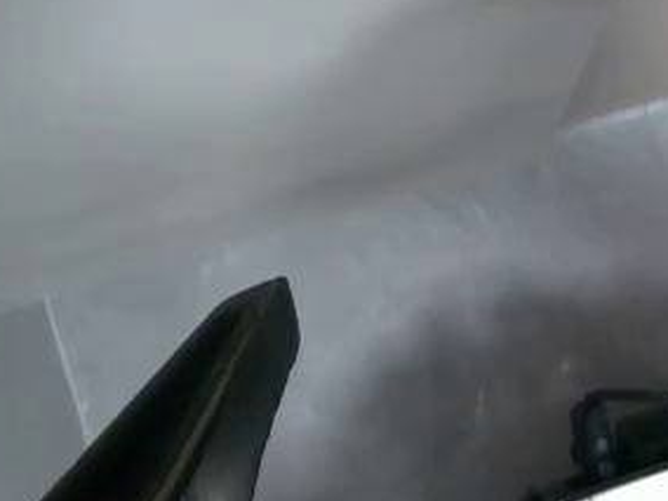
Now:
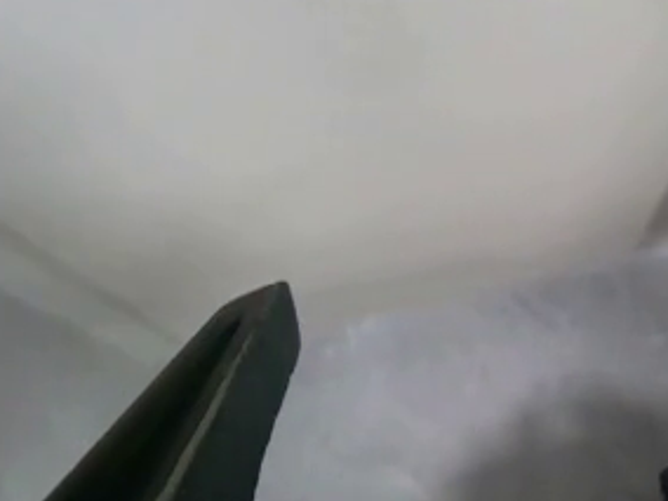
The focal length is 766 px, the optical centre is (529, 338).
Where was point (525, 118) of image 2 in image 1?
[316, 36]
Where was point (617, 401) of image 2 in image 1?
[541, 302]
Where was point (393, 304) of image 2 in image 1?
[249, 224]
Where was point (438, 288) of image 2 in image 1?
[299, 204]
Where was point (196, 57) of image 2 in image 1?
out of view
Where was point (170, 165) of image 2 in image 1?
out of view
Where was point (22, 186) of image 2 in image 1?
out of view
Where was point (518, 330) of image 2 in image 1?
[422, 224]
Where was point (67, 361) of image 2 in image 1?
out of view
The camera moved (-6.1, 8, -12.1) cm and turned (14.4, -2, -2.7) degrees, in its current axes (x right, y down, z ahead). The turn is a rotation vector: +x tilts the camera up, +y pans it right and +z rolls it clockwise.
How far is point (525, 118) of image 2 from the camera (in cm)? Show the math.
In image 1: (316, 36)
Lens distortion: small
With the camera's turn undone = (316, 36) rotated by (-14.4, 2, 2.7) degrees = (366, 236)
Parallax in x = 366 - 525 = -159 px
Pixels from centre = 366 - 529 = -163 px
Depth = (focal length × move right - pixels from centre × move ahead) / parallax = (766 × (-6.1) - (-163) × (-12.1)) / (-159) = (-4672.6 - 1972.3) / (-159) = -6644.9 / (-159) = 41.8 cm
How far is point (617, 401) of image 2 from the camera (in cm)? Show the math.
In image 1: (541, 302)
Lens distortion: small
With the camera's turn undone = (541, 302) rotated by (-14.4, 2, 2.7) degrees = (566, 498)
Parallax in y = 498 - 401 = 97 px
Pixels from centre = 498 - 338 = 160 px
Depth = (focal length × move down - pixels from centre × move ahead) / parallax = (766 × 8 - 160 × (-12.1)) / 97 = (6128 - (-1936)) / 97 = 8064 / 97 = 83.1 cm
